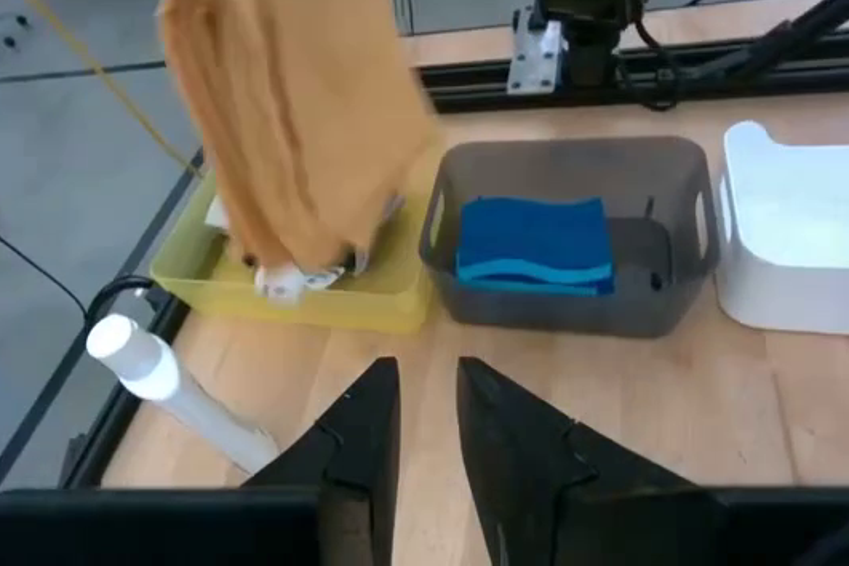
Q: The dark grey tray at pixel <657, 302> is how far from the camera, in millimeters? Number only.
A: 344
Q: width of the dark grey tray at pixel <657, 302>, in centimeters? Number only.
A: 20.1
